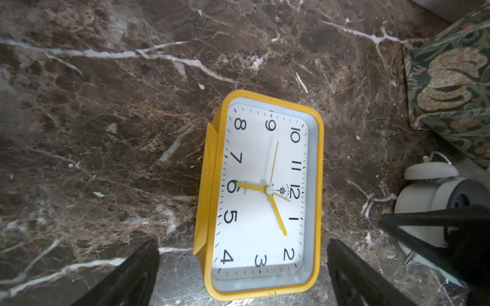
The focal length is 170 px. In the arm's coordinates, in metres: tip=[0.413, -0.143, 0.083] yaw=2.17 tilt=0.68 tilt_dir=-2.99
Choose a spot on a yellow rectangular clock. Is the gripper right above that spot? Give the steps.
Yellow rectangular clock: pixel (259, 217)
Spot straight below the gripper: (225, 228)
Offset right in the picture ≈ 0.030 m
Offset up in the picture ≈ 0.006 m
Picture right, in the arm's axes = (cos(yaw), sin(yaw)) = (cos(2.17), sin(2.17)) = (-0.564, 0.826)
Picture up, in the arm's axes = (-sin(yaw), cos(yaw)) = (-0.826, -0.564)
Move = offset right * picture right + offset up * picture up = 0.030 * (-0.564, 0.826) + 0.006 * (-0.826, -0.564) = (-0.022, 0.021) m
Goal = tip + move = (0.413, -0.143) + (-0.022, 0.021) = (0.391, -0.122) m
Length of the move = sqrt((-0.022)^2 + 0.021^2) = 0.030 m
Lined up (within 0.02 m)? 0.030 >= 0.02, so no
